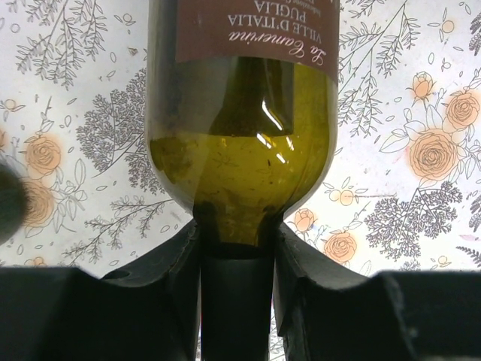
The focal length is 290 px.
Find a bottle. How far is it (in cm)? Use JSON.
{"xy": [241, 108], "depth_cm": 8.5}
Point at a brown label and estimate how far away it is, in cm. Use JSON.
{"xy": [288, 30], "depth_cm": 8.3}
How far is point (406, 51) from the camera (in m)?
0.225
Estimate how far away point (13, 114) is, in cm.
22.2
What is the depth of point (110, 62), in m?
0.219
